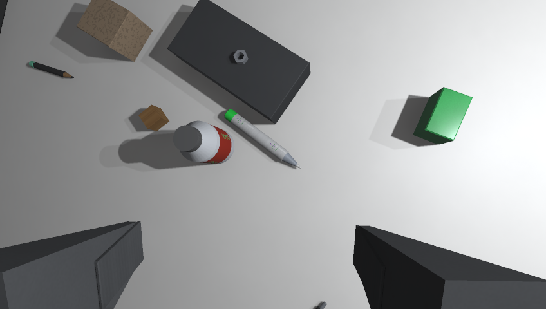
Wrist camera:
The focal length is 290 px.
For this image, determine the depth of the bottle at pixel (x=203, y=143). 34.8 centimetres
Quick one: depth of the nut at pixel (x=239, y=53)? 39.2 centimetres
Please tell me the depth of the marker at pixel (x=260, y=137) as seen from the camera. 41.3 centimetres
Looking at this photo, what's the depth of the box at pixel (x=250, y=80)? 39.2 centimetres
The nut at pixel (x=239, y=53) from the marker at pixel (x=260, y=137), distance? 11.5 centimetres
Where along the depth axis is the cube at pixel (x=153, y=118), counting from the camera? 43.2 centimetres
